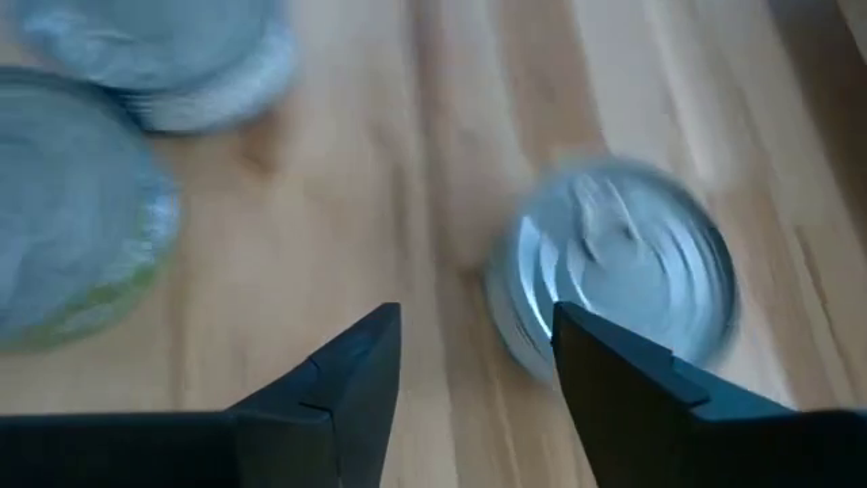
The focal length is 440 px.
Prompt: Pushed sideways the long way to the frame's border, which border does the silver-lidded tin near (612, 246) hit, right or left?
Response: Left

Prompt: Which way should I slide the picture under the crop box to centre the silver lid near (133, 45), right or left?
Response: Right

